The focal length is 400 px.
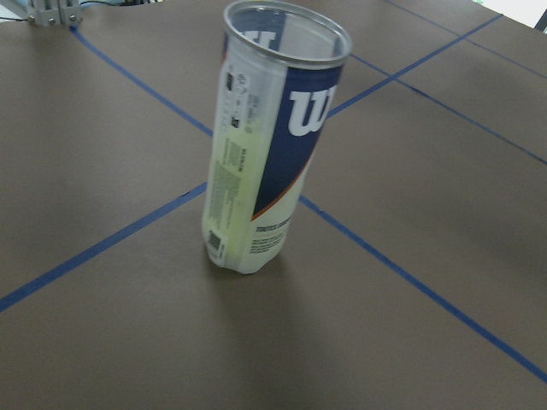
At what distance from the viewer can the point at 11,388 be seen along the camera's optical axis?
26.1 cm

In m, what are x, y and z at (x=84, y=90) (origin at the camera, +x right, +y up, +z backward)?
(-0.235, 0.144, -0.492)

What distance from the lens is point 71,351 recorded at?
0.933 feet

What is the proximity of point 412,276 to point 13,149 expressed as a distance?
42.5 centimetres

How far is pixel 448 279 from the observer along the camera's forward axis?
1.349 feet

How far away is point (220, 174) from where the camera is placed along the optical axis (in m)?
0.286

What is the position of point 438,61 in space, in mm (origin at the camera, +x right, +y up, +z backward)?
(341, 301, -822)

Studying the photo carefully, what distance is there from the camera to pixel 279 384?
0.985ft

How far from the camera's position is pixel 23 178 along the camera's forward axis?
380 mm

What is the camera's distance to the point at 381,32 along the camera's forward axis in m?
0.867

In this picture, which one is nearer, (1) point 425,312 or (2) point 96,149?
(1) point 425,312

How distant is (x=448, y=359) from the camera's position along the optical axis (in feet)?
1.139

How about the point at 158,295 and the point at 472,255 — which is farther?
the point at 472,255

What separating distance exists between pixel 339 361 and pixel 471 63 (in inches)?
30.90

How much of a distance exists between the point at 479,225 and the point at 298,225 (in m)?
0.236

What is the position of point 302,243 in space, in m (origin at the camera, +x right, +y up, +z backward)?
(0.030, -0.038, -0.401)

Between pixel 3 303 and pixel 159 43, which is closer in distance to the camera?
pixel 3 303

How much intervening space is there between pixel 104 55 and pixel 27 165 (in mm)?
239

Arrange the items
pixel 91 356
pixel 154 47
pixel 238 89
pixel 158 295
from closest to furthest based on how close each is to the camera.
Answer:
pixel 238 89
pixel 91 356
pixel 158 295
pixel 154 47

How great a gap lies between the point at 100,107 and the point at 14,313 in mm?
272

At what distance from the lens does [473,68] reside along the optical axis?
33.07 inches

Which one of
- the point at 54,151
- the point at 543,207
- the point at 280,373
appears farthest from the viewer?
the point at 543,207

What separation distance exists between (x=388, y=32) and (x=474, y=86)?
22.6 cm
